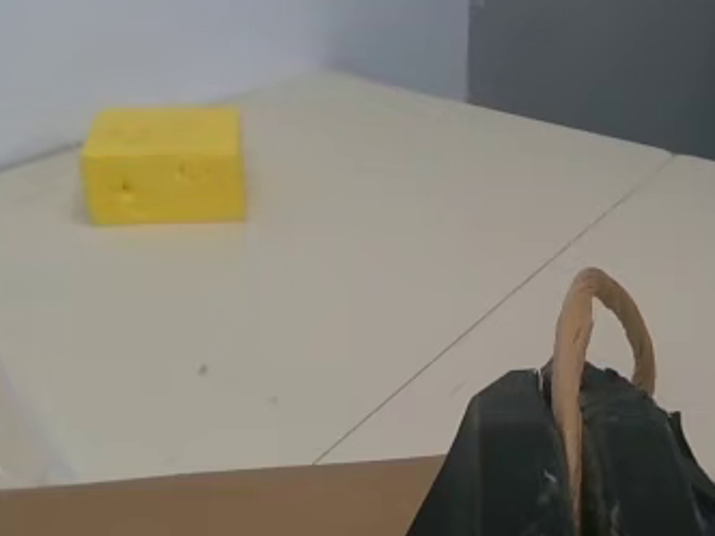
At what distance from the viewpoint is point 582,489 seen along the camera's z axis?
0.222 ft

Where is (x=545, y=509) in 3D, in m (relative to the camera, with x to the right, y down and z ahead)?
(0.014, 0.018, 0.063)

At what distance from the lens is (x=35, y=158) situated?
2.208 ft

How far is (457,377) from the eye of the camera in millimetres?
419

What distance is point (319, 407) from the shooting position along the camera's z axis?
39.8 cm

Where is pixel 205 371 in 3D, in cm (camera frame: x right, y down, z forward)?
(-7.3, 5.0, 42.7)

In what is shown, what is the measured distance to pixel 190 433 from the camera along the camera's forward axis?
0.39 m

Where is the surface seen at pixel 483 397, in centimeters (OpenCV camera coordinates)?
(1.2, 1.2, 7.9)

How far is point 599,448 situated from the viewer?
69mm

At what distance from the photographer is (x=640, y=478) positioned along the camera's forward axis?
0.07m

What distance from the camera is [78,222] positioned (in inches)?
22.52

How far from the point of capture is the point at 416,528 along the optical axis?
6.7cm

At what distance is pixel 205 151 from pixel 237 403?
0.688 ft
